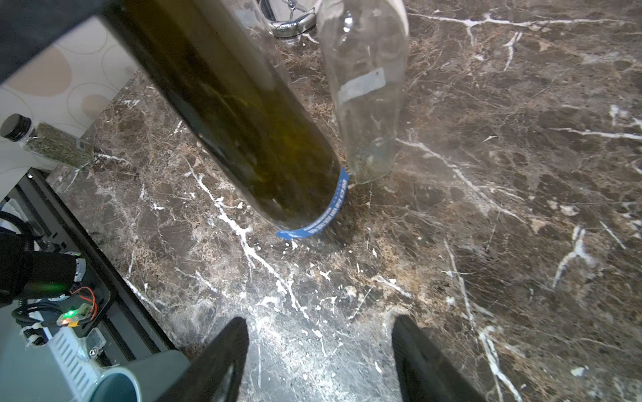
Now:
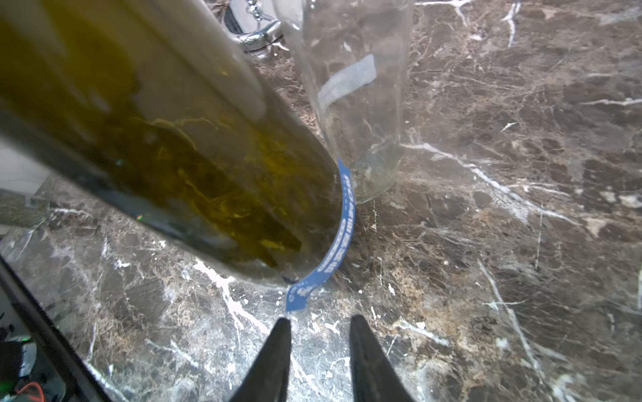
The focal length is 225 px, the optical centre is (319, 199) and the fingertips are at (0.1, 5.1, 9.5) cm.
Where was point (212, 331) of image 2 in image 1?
[230, 267]
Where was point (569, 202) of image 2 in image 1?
[522, 205]
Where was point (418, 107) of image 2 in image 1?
[420, 111]
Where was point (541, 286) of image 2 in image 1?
[487, 264]
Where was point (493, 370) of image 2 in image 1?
[440, 317]
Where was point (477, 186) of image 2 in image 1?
[455, 183]
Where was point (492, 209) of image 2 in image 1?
[462, 203]
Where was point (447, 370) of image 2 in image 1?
[406, 314]
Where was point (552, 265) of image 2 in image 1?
[498, 250]
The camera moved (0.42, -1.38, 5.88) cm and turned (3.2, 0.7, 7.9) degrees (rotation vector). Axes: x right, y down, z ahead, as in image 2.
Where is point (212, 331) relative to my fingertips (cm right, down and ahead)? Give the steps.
Match in image 1: (230, 267)
Lens distortion: small, but non-square pixels can throw off triangulation
Depth by eye ≈ 25.1 cm
Right of the camera ≈ -12.0 cm
Down from the camera ≈ 13.7 cm
From the fingertips = (right, down, depth) − fingertips = (-12.0, 13.7, 25.1) − (0.1, 5.1, 9.5) = (-12.1, 8.6, 15.6) cm
Between the fingers? no
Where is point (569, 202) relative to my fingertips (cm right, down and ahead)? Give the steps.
Match in image 1: (522, 205)
Lens distortion: small
Without the rotation = (522, 205) rotated by (-3.2, -0.7, -7.9) degrees = (517, 190)
Parallax in x = 517 − 569 = -52 px
Pixels from centre = 517 − 319 = 198 px
Depth = (focal length × move right − pixels from centre × move ahead) ÷ parallax = (225 × 0.42 − 198 × 5.88) ÷ (-52) = (94.5 − 1164.24) ÷ (-52) = -1069.74 ÷ (-52) = 20.6 cm
Right of the camera = (x − centre x) × depth ÷ focal length = (569 − 319) × 20.6 ÷ 225 = 22.9 cm
Down from the camera = (y − centre y) × depth ÷ focal length = (202 − 199) × 20.6 ÷ 225 = 0.3 cm
From the fingertips = (right, down, depth) − fingertips = (22.9, 0.3, 20.6) − (0.1, 5.1, 9.5) = (22.8, -4.8, 11.1) cm
Between the fingers? no
